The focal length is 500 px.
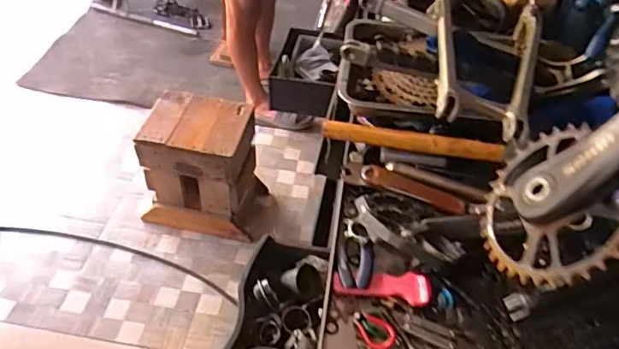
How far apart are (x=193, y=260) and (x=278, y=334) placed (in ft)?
3.34

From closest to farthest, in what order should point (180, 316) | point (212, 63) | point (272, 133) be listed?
point (180, 316) < point (272, 133) < point (212, 63)

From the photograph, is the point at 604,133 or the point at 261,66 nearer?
the point at 604,133

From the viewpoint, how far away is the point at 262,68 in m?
2.22

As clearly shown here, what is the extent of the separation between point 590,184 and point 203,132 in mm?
1296

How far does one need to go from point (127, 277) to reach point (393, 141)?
3.669 feet

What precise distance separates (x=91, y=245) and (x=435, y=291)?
133.0 centimetres

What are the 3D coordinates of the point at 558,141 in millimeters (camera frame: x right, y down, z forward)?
(212, -28, 422)

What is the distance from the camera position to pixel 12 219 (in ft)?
6.83

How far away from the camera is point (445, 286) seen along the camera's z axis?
61.3 cm

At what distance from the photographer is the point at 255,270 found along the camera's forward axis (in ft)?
2.38

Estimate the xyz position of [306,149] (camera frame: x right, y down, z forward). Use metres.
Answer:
(-0.012, -0.101, 1.983)

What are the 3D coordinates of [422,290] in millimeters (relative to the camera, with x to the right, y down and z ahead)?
(139, 142, 608)

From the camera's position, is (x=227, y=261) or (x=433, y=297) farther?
(x=227, y=261)

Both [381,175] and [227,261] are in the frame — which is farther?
[227,261]

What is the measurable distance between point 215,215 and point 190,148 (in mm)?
319

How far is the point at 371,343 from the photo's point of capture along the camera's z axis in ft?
1.89

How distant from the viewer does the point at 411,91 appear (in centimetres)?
77.1

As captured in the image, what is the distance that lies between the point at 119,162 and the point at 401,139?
147.8 centimetres

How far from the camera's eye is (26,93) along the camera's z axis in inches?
85.80

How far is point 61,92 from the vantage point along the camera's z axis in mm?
2131

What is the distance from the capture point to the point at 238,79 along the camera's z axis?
2307 mm

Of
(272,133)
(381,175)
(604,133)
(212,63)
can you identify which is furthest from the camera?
(212,63)
